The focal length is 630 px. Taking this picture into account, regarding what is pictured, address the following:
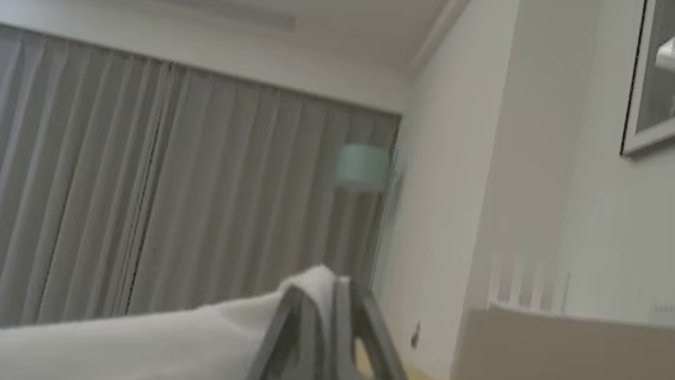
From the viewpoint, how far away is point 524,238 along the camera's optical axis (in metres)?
1.962

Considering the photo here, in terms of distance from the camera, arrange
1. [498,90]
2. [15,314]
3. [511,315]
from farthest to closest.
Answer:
[15,314], [498,90], [511,315]

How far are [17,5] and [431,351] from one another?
329.2 centimetres

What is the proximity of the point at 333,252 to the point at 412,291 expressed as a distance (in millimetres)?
1217

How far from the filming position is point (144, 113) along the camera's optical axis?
3854mm

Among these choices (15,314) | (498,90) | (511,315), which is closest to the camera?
(511,315)

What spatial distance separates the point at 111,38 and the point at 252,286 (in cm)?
173.7

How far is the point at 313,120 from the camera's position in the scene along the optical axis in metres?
3.953

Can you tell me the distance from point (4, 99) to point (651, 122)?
356.4 centimetres

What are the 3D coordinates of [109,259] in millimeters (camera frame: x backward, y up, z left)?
(-3670, -416, 1355)

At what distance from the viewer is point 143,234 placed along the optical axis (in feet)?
12.191

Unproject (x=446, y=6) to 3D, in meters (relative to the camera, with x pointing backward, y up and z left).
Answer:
(-3.071, 0.859, -0.514)

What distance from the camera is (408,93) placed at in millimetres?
3963

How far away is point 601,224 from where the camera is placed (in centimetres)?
176.1

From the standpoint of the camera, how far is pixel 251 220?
3.793m

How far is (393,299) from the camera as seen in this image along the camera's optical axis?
9.630 feet

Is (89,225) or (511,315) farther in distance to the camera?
(89,225)

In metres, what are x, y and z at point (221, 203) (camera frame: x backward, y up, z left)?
(-3.794, -0.087, 0.703)

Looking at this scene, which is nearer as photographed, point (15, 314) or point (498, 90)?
point (498, 90)

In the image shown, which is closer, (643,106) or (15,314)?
(643,106)

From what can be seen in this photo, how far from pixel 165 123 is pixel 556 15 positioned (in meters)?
2.481

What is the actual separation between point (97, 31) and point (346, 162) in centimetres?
177.5

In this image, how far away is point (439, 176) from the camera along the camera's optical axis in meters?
2.647
